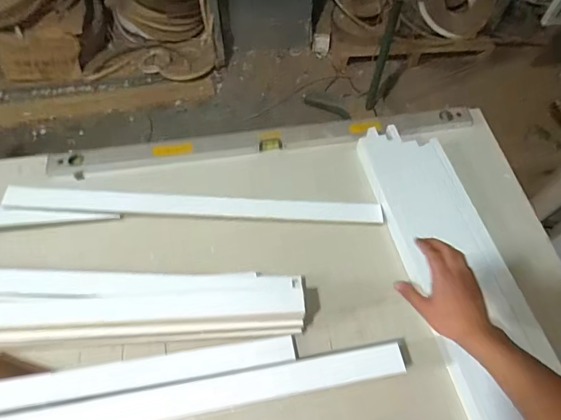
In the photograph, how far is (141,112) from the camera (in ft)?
6.897

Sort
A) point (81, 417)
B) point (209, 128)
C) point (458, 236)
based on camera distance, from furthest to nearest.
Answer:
point (209, 128), point (458, 236), point (81, 417)

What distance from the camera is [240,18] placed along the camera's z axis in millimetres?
2296

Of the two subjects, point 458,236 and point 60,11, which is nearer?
point 458,236

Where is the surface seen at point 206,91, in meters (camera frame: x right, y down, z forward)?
(-0.382, -0.607, 2.150)

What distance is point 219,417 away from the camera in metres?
0.693

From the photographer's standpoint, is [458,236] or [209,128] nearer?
[458,236]

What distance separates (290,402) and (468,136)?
2.413 ft

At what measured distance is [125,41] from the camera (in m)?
2.190

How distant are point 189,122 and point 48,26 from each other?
82.6 centimetres

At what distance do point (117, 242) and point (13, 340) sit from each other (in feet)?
0.840

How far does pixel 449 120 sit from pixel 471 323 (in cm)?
58.9

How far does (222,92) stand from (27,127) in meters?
0.972

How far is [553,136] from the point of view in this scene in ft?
6.551

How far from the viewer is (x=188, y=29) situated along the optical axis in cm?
217.0

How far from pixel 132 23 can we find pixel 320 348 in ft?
6.697

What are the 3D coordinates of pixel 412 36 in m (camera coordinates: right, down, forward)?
(0.653, -0.857, 2.072)

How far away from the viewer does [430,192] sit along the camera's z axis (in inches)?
35.28

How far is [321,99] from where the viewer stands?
2109 mm

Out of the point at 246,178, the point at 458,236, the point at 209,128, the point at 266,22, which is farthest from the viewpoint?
the point at 266,22

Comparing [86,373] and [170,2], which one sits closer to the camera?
[86,373]

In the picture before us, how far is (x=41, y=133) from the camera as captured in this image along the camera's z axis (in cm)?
207.6

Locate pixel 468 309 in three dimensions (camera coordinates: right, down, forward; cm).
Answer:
(27.2, 14.4, 60.8)
